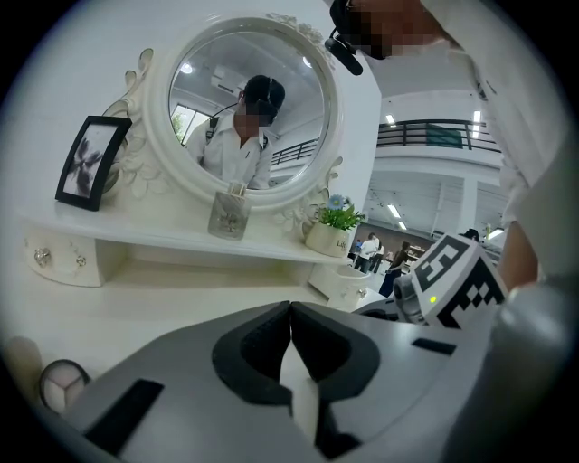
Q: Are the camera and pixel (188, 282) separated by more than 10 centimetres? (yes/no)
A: Yes.
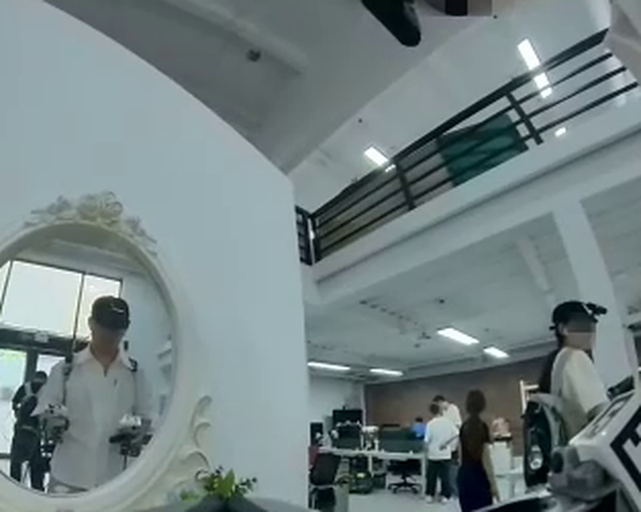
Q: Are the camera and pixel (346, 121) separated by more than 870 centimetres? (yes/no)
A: No.
